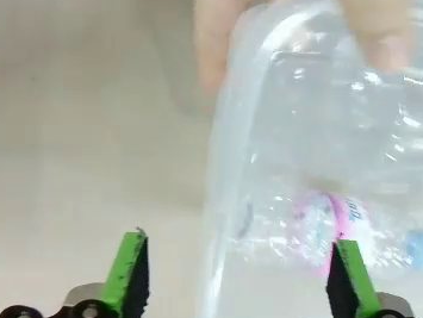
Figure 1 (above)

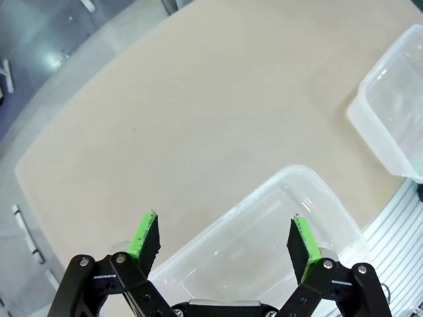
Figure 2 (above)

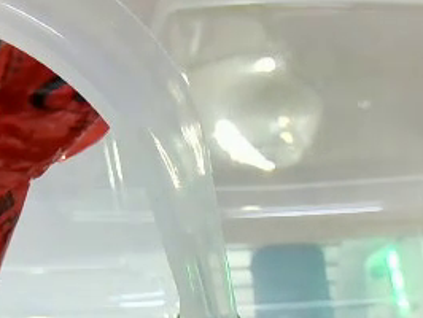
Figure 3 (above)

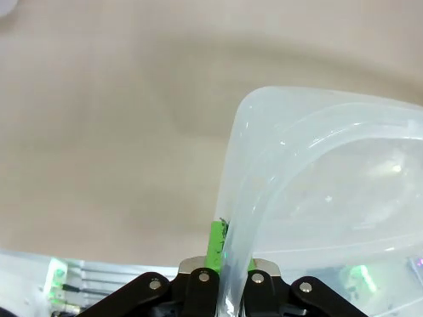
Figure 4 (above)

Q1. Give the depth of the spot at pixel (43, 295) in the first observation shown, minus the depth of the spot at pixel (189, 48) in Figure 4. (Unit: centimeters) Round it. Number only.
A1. 11

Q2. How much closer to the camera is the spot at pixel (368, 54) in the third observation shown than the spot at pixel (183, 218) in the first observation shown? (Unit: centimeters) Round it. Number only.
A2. 7

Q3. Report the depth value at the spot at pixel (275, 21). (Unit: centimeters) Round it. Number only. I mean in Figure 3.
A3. 29

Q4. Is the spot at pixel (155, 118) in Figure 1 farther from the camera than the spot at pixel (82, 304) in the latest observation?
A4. No.

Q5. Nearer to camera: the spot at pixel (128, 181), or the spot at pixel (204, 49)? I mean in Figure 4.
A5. spot at pixel (204, 49)

